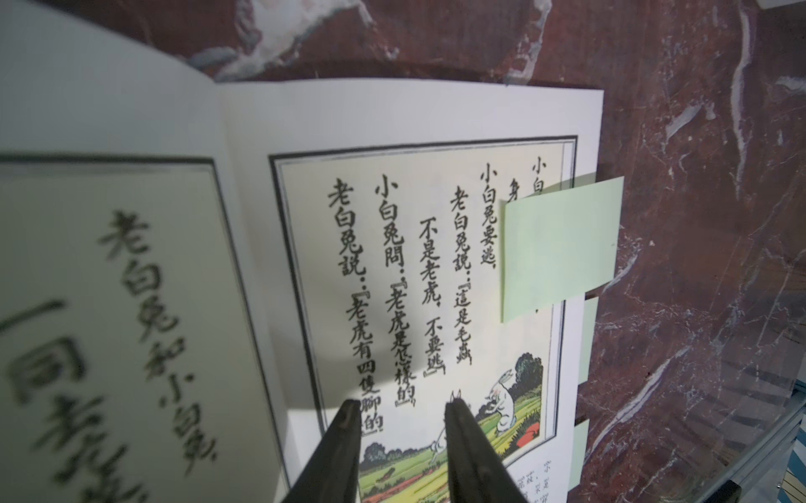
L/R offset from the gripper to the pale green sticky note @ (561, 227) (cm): 7.4 right
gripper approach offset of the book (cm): 1.3
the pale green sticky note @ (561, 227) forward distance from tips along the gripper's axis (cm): 6.0
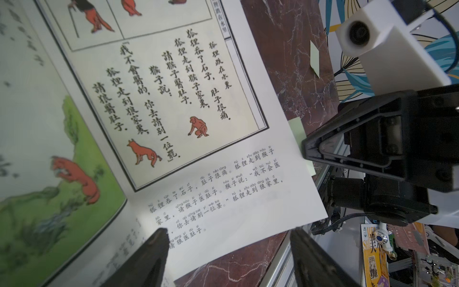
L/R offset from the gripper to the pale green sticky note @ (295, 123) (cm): 6.2 right
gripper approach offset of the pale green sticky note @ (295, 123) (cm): 8.0
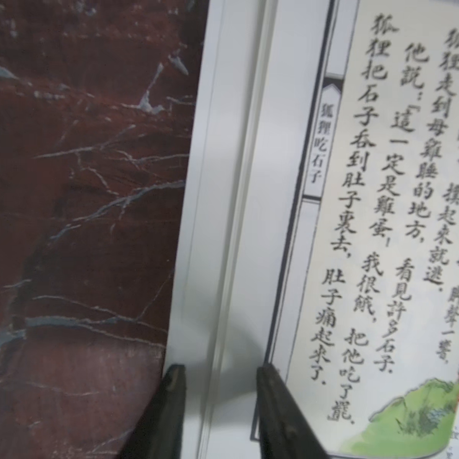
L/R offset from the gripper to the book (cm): 7.0 right
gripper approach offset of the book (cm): 1.8
